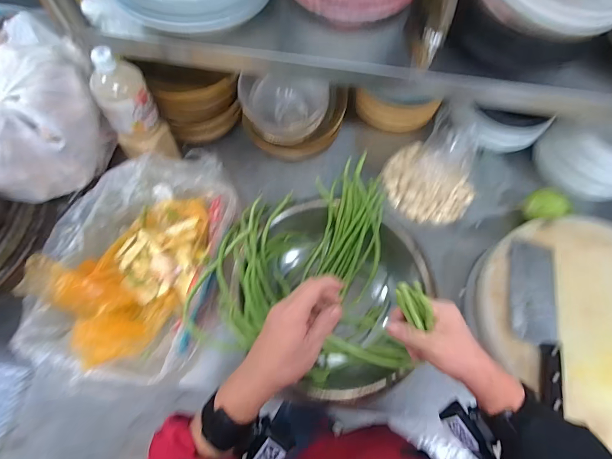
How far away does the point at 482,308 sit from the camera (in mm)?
627

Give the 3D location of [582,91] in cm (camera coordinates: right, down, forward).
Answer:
(55.5, -27.7, 66.3)

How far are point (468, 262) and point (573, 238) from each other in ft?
0.641

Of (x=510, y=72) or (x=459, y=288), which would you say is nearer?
(x=510, y=72)

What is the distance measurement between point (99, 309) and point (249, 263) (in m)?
0.241

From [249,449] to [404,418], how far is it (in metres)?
0.368

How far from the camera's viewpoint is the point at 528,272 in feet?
2.081

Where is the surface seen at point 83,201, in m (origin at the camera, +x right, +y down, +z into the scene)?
(-0.406, -0.051, 0.603)

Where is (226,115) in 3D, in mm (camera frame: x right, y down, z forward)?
(-188, -272, 784)

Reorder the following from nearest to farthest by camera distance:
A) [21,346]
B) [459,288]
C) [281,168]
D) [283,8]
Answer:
[21,346]
[283,8]
[459,288]
[281,168]

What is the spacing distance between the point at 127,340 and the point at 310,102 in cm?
58.7

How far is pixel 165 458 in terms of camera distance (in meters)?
0.330

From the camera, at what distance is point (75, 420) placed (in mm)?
1285

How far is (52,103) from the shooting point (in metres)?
0.575

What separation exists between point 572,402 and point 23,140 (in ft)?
3.359

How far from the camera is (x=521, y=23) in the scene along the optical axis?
1.451 ft

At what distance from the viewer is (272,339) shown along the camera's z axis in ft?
1.098

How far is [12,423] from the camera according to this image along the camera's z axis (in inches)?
49.23

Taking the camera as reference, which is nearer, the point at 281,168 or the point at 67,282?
the point at 67,282

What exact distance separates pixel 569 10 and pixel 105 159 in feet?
2.766

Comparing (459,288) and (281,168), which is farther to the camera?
(281,168)

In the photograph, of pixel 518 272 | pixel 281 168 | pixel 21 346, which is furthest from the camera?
pixel 281 168

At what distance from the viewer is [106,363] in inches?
19.44
